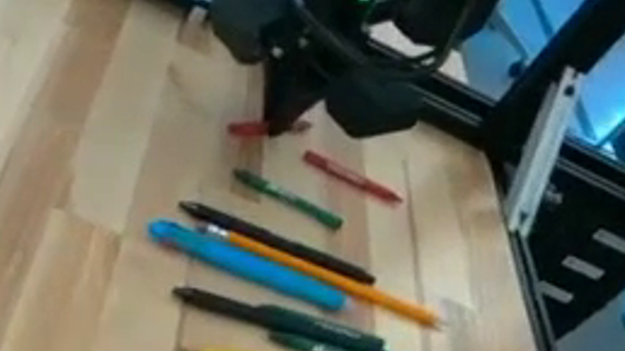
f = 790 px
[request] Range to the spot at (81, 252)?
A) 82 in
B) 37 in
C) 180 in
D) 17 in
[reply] D)
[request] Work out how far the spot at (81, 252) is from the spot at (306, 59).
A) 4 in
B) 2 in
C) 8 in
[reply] C)
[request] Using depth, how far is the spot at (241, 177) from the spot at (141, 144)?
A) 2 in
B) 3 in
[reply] B)
